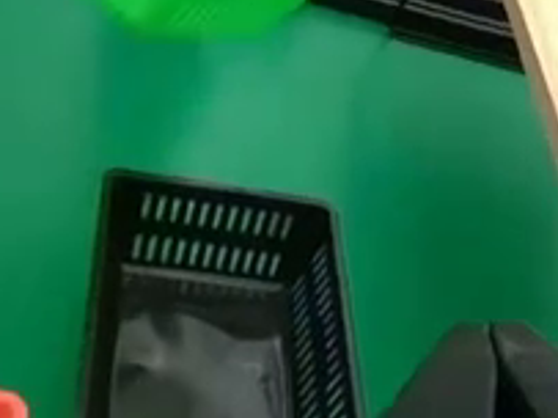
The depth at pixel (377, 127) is 23.0 in.
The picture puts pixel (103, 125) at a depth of 20.3 in.
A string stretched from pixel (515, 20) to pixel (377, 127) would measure 6.1 in.
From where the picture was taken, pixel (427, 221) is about 20.8 in away.
